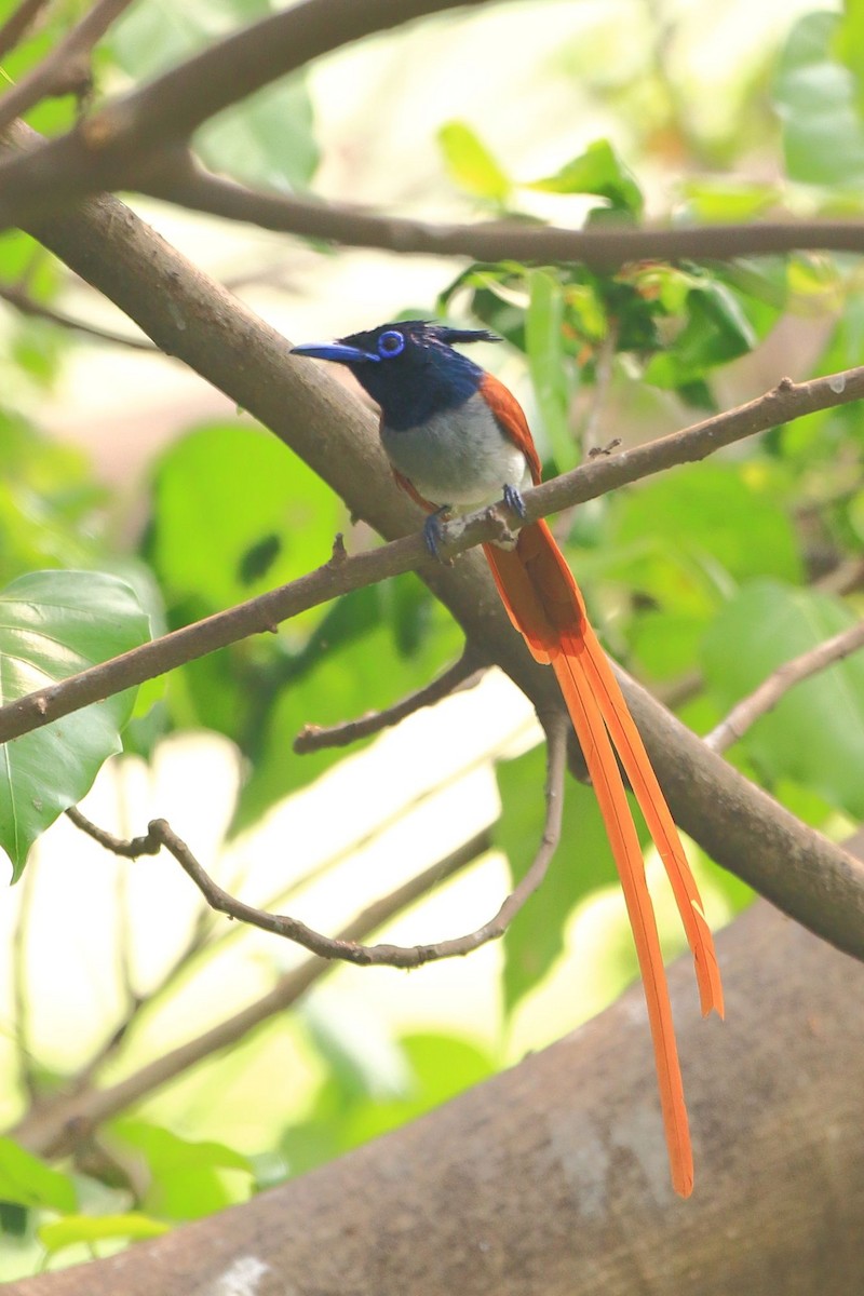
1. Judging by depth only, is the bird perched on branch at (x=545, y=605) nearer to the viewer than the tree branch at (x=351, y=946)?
No.
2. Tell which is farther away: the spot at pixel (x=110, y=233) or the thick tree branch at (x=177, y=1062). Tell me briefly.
The thick tree branch at (x=177, y=1062) is the farther one.
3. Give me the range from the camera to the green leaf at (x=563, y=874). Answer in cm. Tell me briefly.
Close to 88.7 cm.
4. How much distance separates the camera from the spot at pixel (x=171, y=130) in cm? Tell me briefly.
Somewhere near 41.3 cm.
